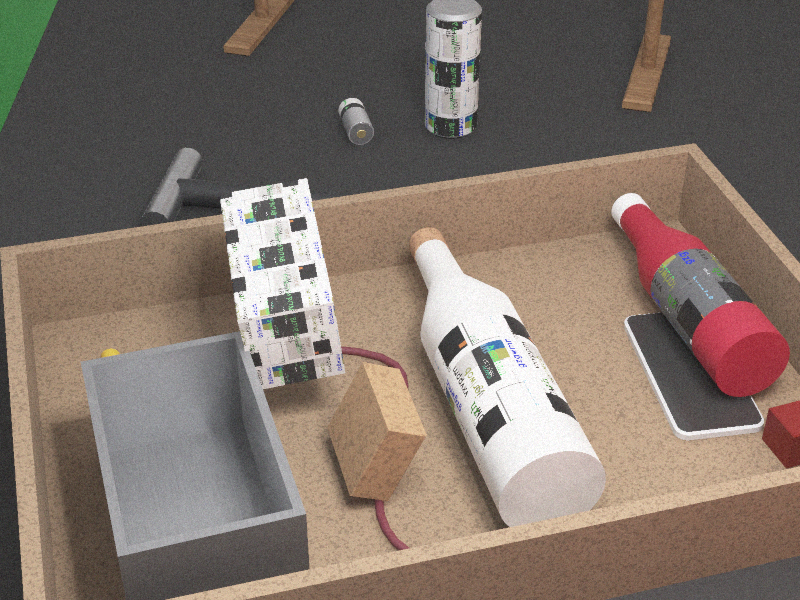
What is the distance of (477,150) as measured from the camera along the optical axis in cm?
131.5

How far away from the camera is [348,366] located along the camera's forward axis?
105.1cm

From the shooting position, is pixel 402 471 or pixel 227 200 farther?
pixel 227 200

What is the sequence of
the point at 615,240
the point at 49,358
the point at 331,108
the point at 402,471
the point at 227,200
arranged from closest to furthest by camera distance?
the point at 402,471
the point at 227,200
the point at 49,358
the point at 615,240
the point at 331,108

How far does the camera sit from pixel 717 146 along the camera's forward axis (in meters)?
1.321

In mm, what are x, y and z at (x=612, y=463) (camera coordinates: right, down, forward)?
(154, 119, 966)

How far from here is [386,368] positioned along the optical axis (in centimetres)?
94.4

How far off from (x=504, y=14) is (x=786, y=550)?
0.842m

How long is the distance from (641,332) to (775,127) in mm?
391

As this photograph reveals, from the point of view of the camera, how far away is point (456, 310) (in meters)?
0.991

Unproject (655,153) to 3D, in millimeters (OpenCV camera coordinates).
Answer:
(224, -128, 1168)

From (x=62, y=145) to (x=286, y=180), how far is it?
235 mm

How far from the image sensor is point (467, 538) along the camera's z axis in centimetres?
81.3

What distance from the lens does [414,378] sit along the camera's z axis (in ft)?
3.411

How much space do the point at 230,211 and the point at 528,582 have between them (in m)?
0.351

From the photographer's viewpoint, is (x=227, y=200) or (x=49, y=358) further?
(x=49, y=358)

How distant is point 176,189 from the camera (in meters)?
1.215
